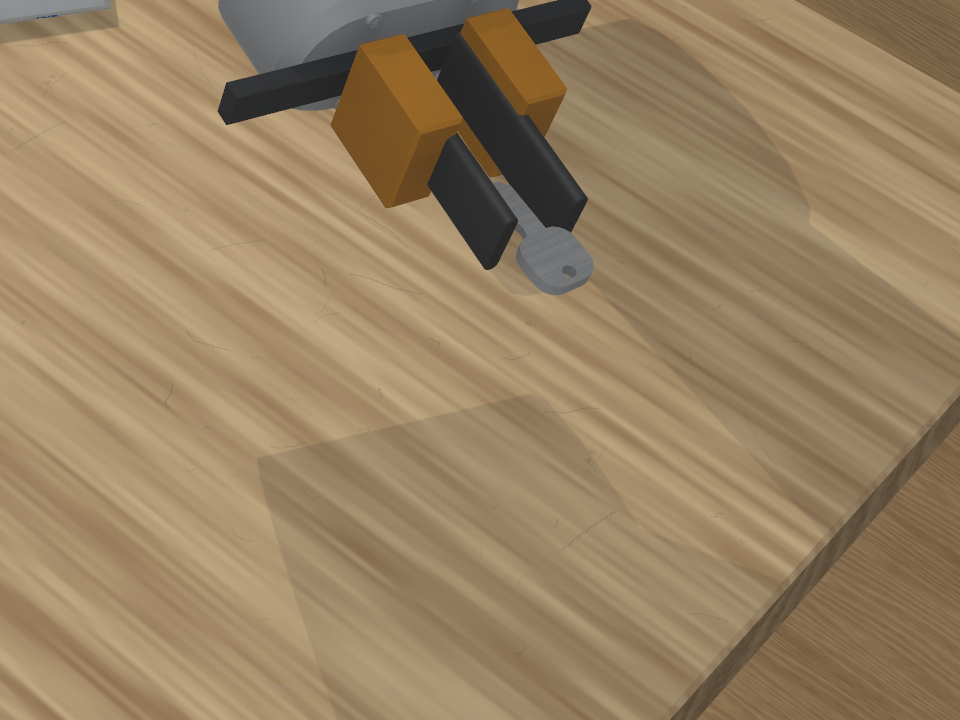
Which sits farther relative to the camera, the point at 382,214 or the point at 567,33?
the point at 382,214

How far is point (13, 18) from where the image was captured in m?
0.86

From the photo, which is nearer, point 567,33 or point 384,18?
point 384,18

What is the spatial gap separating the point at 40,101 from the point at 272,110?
0.889ft

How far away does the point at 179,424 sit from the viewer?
0.75 meters

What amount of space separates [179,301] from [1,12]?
0.16 m

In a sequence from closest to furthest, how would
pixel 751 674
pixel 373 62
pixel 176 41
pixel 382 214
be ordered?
pixel 373 62, pixel 382 214, pixel 176 41, pixel 751 674

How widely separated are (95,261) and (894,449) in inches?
11.52

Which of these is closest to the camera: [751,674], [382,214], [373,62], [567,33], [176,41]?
[373,62]

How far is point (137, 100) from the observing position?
2.750 feet

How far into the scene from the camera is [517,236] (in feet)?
2.62

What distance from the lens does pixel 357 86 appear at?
0.59 meters

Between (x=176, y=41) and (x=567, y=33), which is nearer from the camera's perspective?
(x=567, y=33)

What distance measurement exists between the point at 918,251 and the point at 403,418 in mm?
201

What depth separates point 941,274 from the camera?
0.79 m

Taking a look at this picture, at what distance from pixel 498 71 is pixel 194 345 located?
0.21 meters

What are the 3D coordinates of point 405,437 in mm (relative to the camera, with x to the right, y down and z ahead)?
(-25, 27, 746)

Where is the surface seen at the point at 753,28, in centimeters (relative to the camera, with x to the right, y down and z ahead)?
(10.8, -13.1, 86.2)

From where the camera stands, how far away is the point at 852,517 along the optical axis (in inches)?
28.81

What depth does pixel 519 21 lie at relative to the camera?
62.8cm

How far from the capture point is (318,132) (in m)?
0.83

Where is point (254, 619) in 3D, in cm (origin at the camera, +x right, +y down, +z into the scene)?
(-7.3, 8.4, 70.3)
